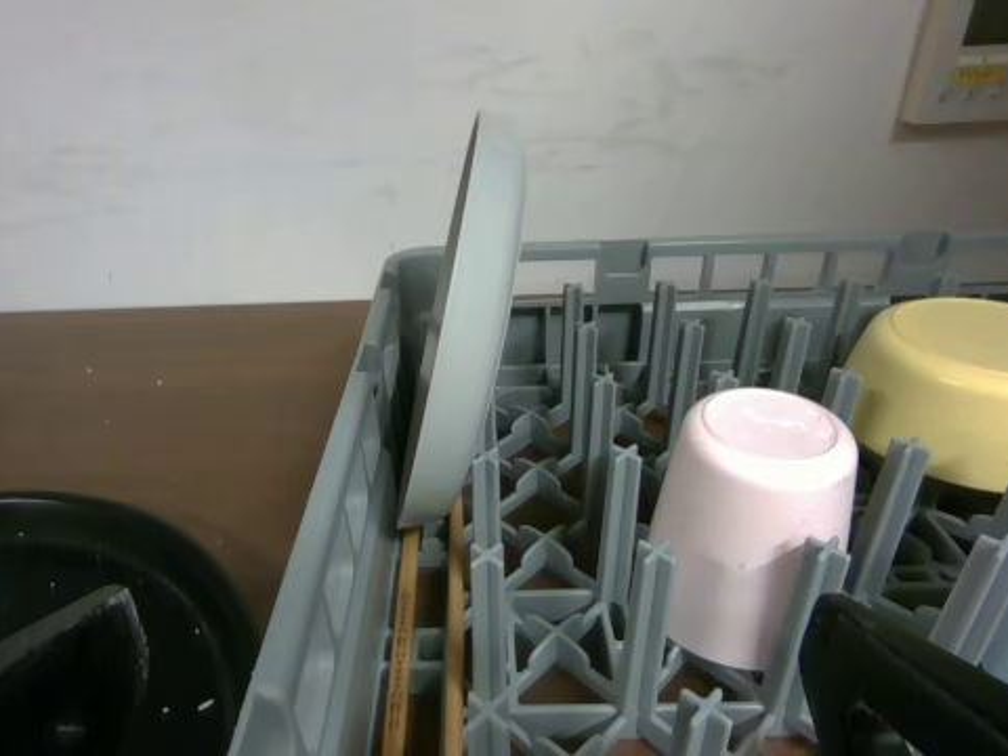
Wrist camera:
If the robot grabbed at the view's centre and missed the pink cup, on which side of the pink cup did that attempt land, right or left? -> left
With the camera turning leftward, would whatever is at the centre of the current view leave the shot earlier or later than the pink cup? -> later
